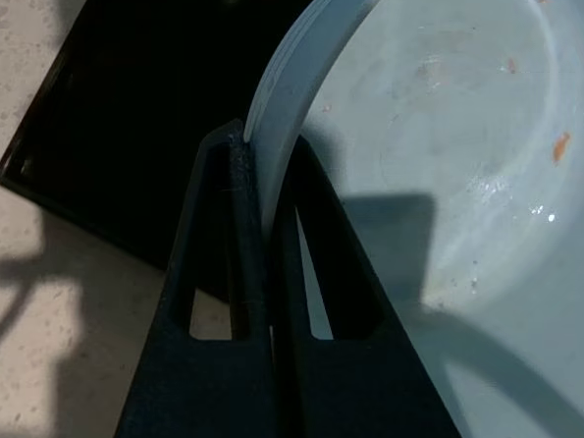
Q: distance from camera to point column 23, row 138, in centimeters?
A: Depth: 25.4 centimeters.
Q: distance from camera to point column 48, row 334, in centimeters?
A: Depth: 27.6 centimeters.
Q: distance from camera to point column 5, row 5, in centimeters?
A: Depth: 26.2 centimeters.
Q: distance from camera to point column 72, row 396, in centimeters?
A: Depth: 28.0 centimeters.
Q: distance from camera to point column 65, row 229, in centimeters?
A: Depth: 27.3 centimeters.
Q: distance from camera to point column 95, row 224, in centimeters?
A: Depth: 26.6 centimeters.
